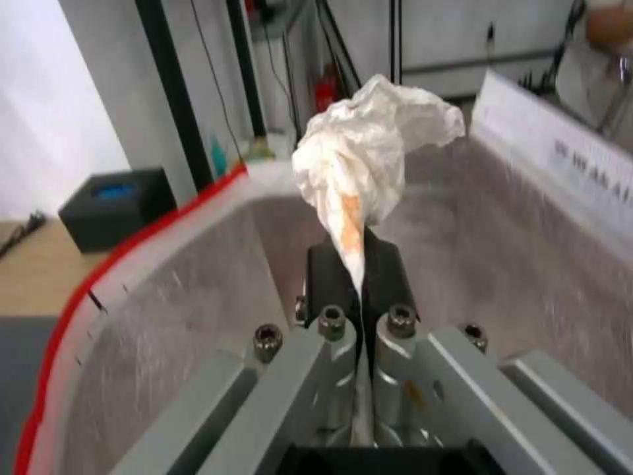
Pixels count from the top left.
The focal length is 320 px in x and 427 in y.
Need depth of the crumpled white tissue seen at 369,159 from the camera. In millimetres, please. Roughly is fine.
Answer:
125 mm
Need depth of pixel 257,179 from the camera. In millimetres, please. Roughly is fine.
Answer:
284 mm
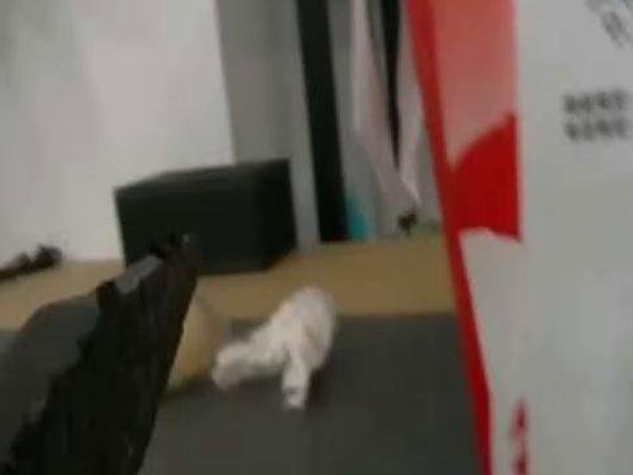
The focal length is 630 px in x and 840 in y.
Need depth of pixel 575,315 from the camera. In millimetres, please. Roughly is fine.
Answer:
191 mm
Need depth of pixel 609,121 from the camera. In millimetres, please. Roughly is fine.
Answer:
180 mm
